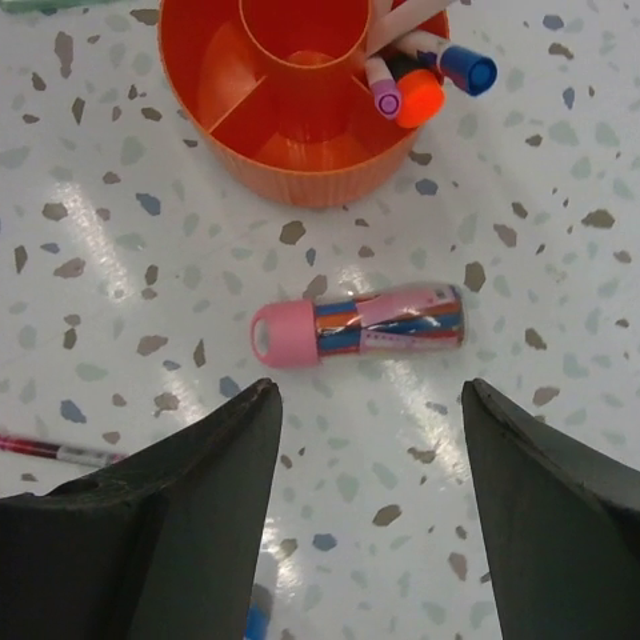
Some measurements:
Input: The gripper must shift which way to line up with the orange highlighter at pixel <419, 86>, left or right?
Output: right
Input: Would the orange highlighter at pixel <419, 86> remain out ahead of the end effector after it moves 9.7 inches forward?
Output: no
